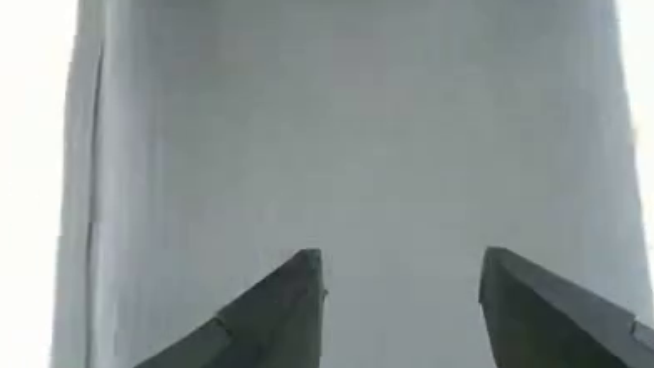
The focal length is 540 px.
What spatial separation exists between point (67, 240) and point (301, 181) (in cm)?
8.1

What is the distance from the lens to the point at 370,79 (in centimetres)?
18.8

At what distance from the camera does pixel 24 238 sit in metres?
0.184

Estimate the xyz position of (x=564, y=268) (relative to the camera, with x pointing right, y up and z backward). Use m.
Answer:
(0.074, -0.026, -0.167)

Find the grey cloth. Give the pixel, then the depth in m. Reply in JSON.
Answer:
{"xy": [350, 74], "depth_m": 0.189}

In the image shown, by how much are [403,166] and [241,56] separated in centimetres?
7.0

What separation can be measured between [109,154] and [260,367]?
14.6cm

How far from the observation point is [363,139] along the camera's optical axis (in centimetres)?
18.5

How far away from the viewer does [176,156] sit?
188mm

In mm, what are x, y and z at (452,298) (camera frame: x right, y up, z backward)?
(41, -37, -174)

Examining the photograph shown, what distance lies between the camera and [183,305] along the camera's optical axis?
17.8 centimetres

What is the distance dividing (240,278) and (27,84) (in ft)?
0.341

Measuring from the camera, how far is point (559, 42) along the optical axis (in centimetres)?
18.1

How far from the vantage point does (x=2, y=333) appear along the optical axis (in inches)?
7.01

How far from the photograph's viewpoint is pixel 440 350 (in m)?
0.172
